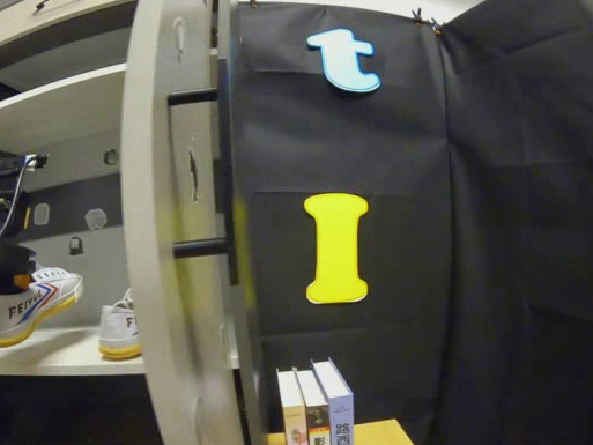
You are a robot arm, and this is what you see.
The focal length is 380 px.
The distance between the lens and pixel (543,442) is 601 mm.
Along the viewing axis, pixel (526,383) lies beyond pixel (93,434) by 193 mm.
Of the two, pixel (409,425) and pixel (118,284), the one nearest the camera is pixel (118,284).
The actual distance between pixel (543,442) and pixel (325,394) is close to 641 mm.
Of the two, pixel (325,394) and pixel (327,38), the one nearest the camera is pixel (325,394).
